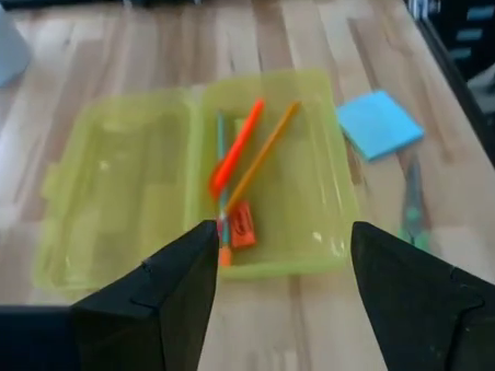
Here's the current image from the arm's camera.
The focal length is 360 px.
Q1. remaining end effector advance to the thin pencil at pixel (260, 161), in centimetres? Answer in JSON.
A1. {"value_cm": 25}

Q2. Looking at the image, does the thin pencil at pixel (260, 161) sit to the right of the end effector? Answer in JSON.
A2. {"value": false}

